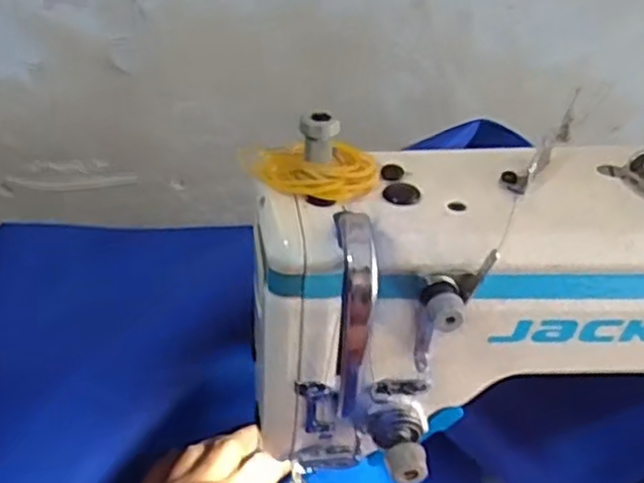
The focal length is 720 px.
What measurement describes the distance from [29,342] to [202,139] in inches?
14.89

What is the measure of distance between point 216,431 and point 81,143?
1.437 ft

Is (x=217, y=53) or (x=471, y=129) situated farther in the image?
(x=217, y=53)

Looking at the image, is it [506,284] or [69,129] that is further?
[69,129]

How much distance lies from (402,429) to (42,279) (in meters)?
0.324

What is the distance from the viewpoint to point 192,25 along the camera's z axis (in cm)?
71.6

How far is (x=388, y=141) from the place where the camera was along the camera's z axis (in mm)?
790

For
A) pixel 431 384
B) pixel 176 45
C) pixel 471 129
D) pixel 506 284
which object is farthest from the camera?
pixel 176 45

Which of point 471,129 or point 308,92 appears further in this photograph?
point 308,92

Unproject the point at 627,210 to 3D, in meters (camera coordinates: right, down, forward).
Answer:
(0.133, -0.014, 0.316)

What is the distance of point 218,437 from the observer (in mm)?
450

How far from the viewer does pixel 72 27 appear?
2.292 ft

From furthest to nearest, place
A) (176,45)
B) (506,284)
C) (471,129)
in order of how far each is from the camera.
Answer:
1. (176,45)
2. (471,129)
3. (506,284)

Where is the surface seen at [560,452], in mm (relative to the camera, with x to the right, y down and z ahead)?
(140, 124, 426)

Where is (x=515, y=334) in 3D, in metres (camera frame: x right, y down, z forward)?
(0.085, 0.041, 0.319)

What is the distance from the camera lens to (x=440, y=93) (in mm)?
772

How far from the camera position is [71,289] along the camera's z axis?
1.723 feet

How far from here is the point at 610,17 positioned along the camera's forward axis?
0.750m

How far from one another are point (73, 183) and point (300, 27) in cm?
29.7

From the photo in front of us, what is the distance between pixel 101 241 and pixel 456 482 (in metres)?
0.330

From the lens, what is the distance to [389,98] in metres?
0.770

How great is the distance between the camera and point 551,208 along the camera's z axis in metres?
0.316

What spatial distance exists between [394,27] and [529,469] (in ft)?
1.543
